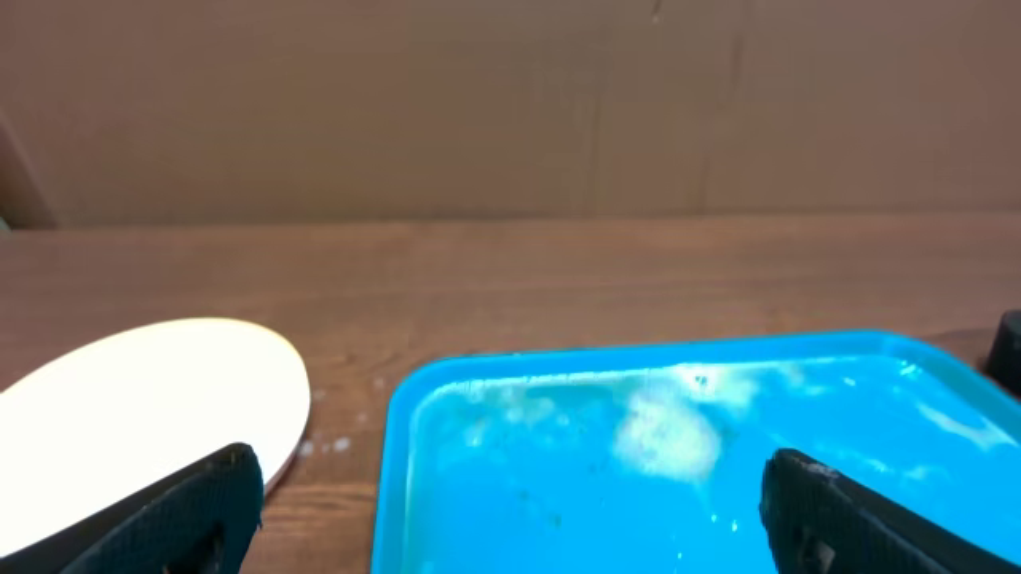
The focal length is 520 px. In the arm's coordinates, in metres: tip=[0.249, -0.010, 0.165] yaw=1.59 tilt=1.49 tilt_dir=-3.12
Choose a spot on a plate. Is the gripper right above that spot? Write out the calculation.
Plate: pixel (152, 401)
Spot straight below the gripper: below the image
Error right in the image ≈ -0.233 m
Error up in the image ≈ 0.187 m
Image right, in the arm's axes = (cos(yaw), sin(yaw)) = (cos(1.59), sin(1.59)) = (-0.019, 1.000)
Image up, in the arm's axes = (-sin(yaw), cos(yaw)) = (-1.000, -0.019)
Move = error right · image right + error up · image up = -0.233 · (-0.019, 1.000) + 0.187 · (-1.000, -0.019) = (-0.183, -0.237) m
New position = tip + move = (0.249, -0.010) + (-0.183, -0.237) = (0.066, -0.247) m
Distance to move = √((-0.183)² + (-0.237)²) = 0.299 m
Lined up (within 0.02 m)? 0.299 ≥ 0.02, so no
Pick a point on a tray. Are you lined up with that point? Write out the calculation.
Tray: pixel (527, 495)
Spot straight below the gripper: below the image
Error right in the image ≈ 0.013 m
Error up in the image ≈ 0.127 m
Image right, in the arm's axes = (cos(yaw), sin(yaw)) = (cos(1.59), sin(1.59)) = (-0.019, 1.000)
Image up, in the arm's axes = (-sin(yaw), cos(yaw)) = (-1.000, -0.019)
Move = error right · image right + error up · image up = 0.013 · (-0.019, 1.000) + 0.127 · (-1.000, -0.019) = (-0.127, 0.011) m
New position = tip + move = (0.249, -0.010) + (-0.127, 0.011) = (0.122, 0.001) m
Distance to move = √((-0.127)² + 0.011²) = 0.127 m
Lined up (within 0.02 m)? 0.127 ≥ 0.02, so no
